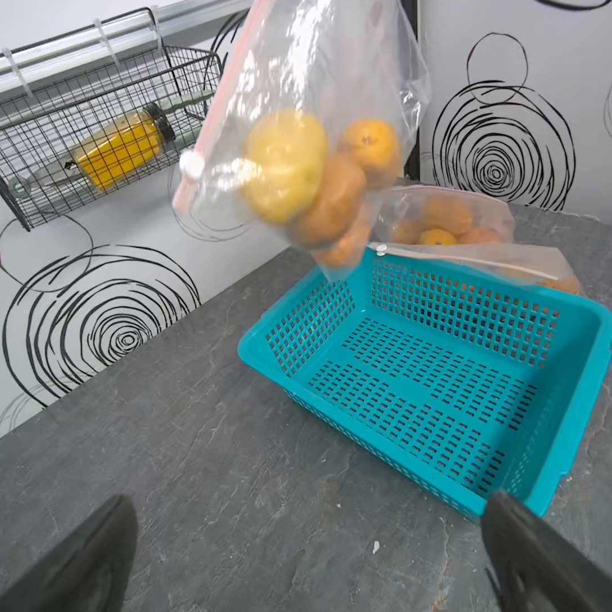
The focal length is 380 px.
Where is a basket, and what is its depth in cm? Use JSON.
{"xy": [451, 364], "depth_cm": 50.7}
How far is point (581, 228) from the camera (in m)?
0.650
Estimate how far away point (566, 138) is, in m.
0.686
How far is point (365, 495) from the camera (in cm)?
41.3
